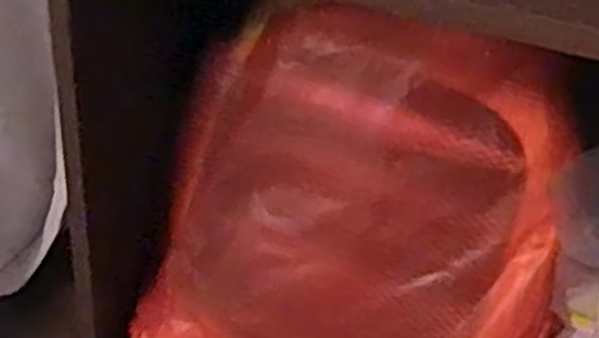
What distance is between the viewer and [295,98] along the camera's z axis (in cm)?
63.9

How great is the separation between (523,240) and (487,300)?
2.12 inches

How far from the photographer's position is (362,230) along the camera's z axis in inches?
26.64

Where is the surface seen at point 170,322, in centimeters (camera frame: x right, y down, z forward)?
(-11.6, 13.8, 76.9)

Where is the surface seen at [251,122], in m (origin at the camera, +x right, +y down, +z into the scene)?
(-0.038, -0.036, 0.672)

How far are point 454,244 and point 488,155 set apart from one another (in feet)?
0.238

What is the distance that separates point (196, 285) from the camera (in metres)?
0.744

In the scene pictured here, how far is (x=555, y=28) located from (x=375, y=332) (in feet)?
0.868

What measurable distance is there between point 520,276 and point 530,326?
0.050m

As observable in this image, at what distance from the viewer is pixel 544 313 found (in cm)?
72.0

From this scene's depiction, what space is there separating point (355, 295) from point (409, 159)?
116mm

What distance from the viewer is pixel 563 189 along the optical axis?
26.83 inches

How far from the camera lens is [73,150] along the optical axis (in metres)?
0.619

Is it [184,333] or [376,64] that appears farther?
[184,333]

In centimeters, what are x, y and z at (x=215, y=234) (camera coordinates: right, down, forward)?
(-6.9, 5.4, 71.4)

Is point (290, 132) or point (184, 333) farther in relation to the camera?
point (184, 333)

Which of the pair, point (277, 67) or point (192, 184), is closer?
point (277, 67)

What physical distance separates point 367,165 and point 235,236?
0.124 metres

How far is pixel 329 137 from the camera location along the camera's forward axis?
2.130 feet

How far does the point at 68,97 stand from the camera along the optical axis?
58.5cm

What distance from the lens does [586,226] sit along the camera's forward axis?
0.690 meters
